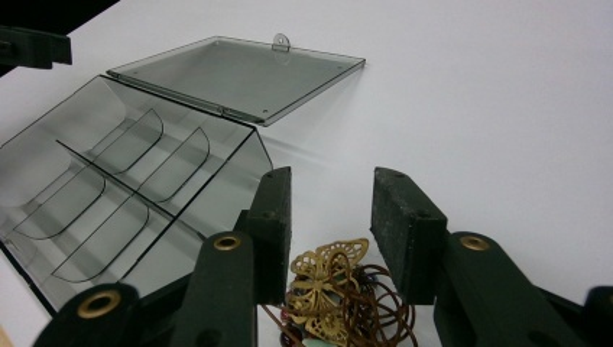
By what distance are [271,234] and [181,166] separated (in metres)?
0.160

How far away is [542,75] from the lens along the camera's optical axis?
207 mm

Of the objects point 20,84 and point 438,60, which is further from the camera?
point 20,84

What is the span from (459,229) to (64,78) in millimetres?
455

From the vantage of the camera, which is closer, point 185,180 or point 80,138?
point 185,180

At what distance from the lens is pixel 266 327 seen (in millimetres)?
151

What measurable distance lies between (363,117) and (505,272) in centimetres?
17.2

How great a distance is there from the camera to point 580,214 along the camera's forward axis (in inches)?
5.87

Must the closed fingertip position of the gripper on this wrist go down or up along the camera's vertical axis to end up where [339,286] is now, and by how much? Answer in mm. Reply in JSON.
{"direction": "down", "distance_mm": 43}

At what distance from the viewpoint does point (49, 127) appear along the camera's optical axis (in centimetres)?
24.2

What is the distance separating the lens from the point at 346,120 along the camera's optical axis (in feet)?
0.734

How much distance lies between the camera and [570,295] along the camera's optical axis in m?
0.131

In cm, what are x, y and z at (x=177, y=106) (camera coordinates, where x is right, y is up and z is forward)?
(-8.6, 4.5, 20.9)

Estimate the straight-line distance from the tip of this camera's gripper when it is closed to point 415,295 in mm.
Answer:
46

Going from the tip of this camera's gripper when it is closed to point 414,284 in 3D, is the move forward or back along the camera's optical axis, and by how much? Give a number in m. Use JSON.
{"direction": "back", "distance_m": 0.036}

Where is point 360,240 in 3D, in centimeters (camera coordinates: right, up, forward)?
(2.6, -3.1, 14.6)

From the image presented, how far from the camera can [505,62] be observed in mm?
223

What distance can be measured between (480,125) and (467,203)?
5.9 cm

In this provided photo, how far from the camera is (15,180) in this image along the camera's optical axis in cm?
23.5

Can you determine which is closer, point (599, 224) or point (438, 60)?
point (599, 224)

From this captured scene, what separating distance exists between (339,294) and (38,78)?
47.3cm

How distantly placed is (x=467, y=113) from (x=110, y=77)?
26.9 cm

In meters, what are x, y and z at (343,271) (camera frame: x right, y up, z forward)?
(0.017, -0.044, 0.142)

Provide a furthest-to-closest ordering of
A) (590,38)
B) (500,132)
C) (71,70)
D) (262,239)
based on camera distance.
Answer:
(71,70) > (590,38) > (500,132) > (262,239)

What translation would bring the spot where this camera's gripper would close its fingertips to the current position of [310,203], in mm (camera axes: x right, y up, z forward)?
(-6, -11, 76)

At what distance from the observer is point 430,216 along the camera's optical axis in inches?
2.86

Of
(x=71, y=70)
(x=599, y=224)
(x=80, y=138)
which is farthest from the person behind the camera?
(x=71, y=70)
